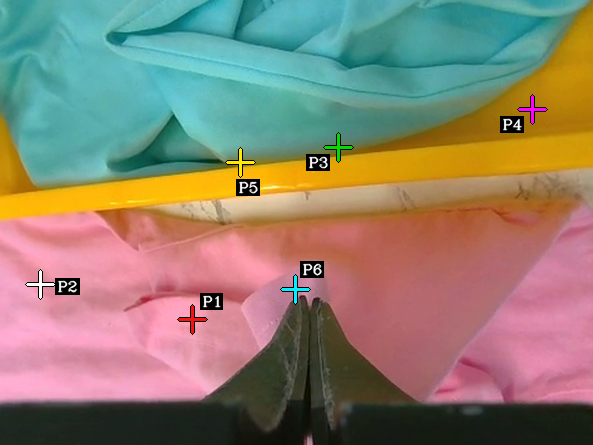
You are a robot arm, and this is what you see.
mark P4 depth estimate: 22.0cm
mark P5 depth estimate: 22.5cm
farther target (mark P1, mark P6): mark P1
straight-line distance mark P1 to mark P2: 11.8cm
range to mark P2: 31.9cm
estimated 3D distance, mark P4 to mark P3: 9.0cm
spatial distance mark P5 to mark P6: 8.3cm
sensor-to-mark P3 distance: 22.2cm
